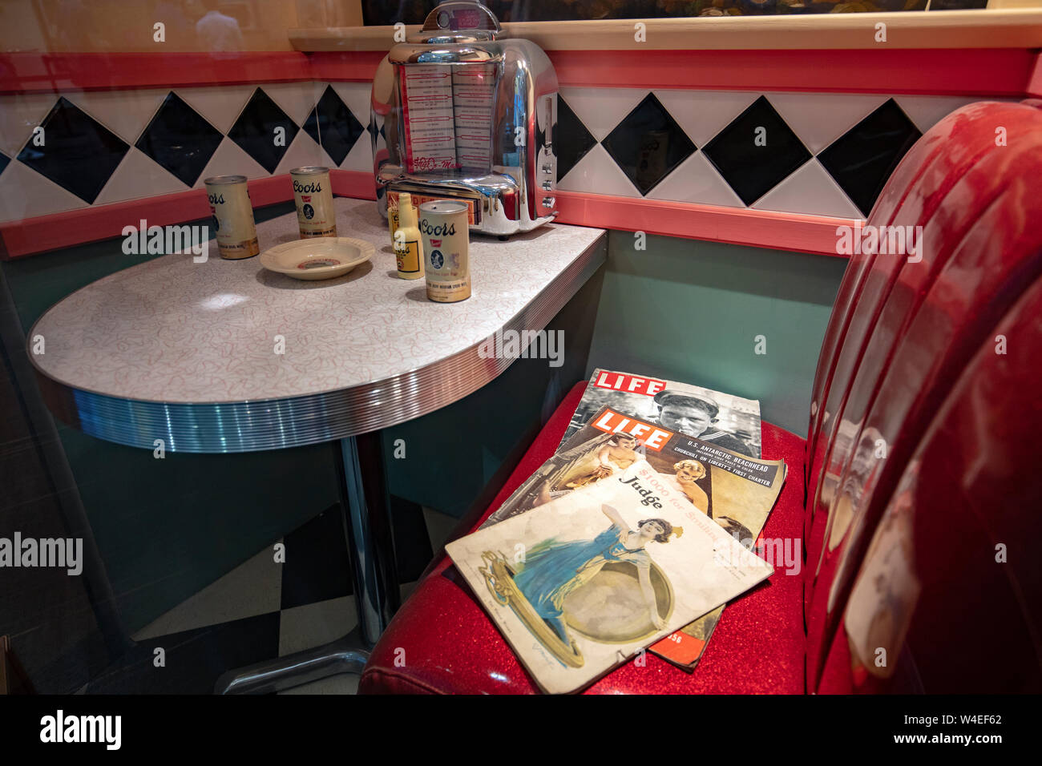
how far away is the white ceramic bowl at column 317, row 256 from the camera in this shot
about 98.6 cm
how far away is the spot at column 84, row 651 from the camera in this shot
about 113.4 cm
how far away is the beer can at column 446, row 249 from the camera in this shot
about 81.8 cm
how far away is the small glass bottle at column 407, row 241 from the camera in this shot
about 90.4 cm
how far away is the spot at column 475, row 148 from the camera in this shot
about 111.1 cm
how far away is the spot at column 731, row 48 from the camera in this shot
about 94.6 cm
